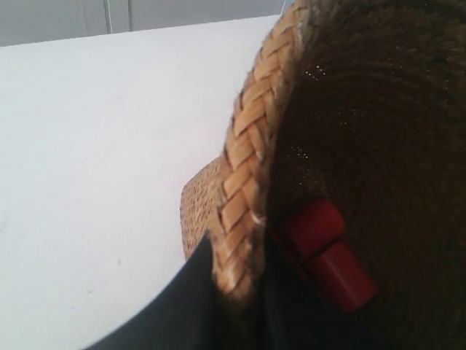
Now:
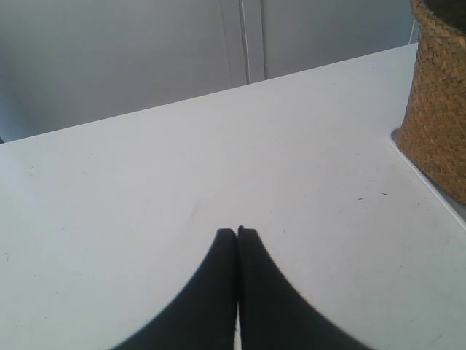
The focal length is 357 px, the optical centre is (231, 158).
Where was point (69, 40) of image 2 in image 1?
out of view
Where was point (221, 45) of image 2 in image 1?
out of view
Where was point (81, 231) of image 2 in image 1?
out of view
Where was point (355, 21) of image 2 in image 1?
out of view
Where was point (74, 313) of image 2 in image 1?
out of view
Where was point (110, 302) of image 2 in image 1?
out of view
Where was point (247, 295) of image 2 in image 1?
on the gripper
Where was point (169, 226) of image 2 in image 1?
out of view
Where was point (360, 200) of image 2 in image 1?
hidden
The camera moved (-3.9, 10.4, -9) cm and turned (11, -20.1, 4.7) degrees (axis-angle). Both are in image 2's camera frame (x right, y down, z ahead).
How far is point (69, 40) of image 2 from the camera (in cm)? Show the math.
Same point in image 1: out of view, so can't triangulate
Depth by eye ≈ 94.3 cm
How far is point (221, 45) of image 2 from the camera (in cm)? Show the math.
Same point in image 1: out of view, so can't triangulate
Depth by eye ≈ 105.1 cm
